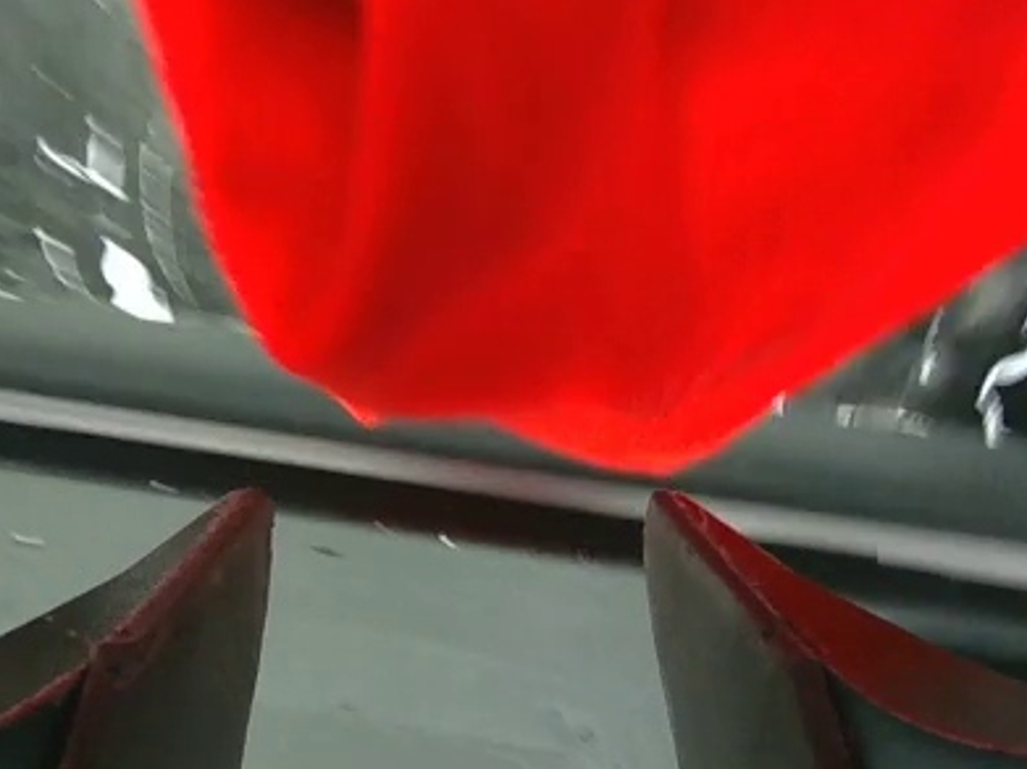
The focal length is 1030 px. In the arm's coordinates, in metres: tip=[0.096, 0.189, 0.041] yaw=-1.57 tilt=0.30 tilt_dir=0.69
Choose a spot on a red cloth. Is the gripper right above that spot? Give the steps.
Red cloth: pixel (610, 74)
Where the gripper would land: (491, 395)
Offset right in the image ≈ 0.016 m
Offset up in the image ≈ 0.058 m
Image right, in the arm's axes = (cos(yaw), sin(yaw)) = (cos(-1.57), sin(-1.57)) = (0.001, -1.000)
Image up, in the arm's axes = (-sin(yaw), cos(yaw)) = (1.000, 0.001)
Move = offset right · image right + offset up · image up = 0.016 · (0.001, -1.000) + 0.058 · (1.000, 0.001) = (0.058, -0.016) m
Goal = tip + move = (0.096, 0.189) + (0.058, -0.016) = (0.154, 0.173) m
Distance to move = √(0.058² + (-0.016)²) = 0.060 m
Lined up (within 0.02 m)? 0.060 ≥ 0.02, so no
